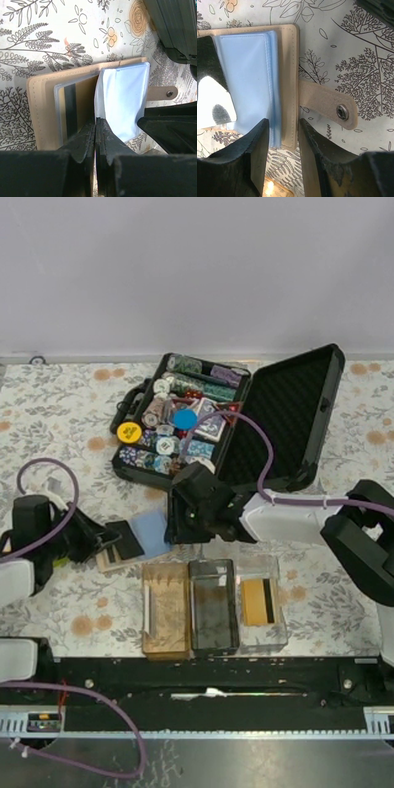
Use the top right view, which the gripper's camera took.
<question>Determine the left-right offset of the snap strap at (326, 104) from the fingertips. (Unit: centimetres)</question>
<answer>3.2 cm right.</answer>
